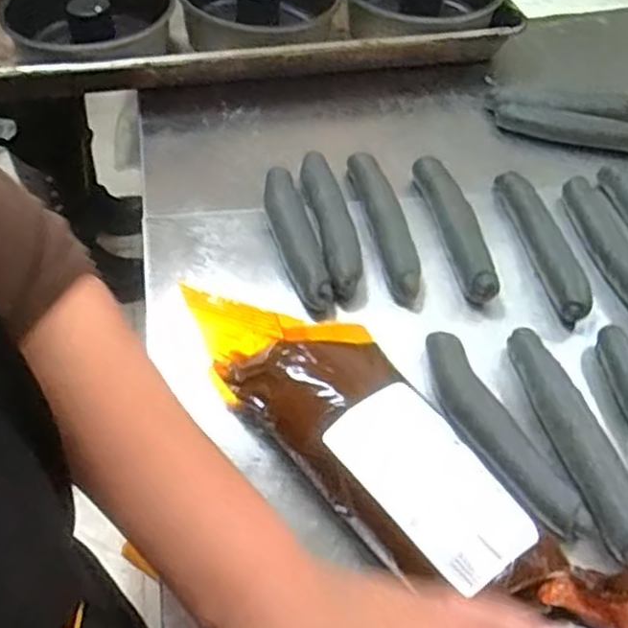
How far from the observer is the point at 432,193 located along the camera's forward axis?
633 millimetres

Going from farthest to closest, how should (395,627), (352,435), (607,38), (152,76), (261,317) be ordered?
(607,38) > (152,76) > (261,317) > (352,435) > (395,627)

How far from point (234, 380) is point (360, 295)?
0.14 meters

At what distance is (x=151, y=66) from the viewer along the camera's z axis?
2.276 ft

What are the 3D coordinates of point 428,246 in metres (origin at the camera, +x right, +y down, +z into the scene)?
(0.094, -0.056, 0.614)

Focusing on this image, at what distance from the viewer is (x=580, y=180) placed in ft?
2.13

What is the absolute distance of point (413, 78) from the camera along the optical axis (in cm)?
77.7

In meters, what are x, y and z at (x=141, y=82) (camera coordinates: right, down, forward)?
(-0.169, -0.226, 0.703)

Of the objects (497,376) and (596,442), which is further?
(497,376)

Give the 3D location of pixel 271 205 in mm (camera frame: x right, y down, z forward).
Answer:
(-35, -90, 604)

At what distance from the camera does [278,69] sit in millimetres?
745

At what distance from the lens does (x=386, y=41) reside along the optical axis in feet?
2.38

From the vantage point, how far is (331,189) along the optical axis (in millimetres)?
615

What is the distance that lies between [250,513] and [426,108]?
1.709ft

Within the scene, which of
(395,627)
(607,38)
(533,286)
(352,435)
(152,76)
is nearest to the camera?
(395,627)

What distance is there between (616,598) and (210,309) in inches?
11.46

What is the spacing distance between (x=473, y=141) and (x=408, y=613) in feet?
1.65

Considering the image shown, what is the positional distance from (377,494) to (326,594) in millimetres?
115

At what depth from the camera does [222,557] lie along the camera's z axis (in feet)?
1.04

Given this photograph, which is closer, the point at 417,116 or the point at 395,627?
the point at 395,627

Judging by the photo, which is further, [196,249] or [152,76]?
[152,76]

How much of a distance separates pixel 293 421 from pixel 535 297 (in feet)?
0.78

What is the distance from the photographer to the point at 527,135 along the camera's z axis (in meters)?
0.72
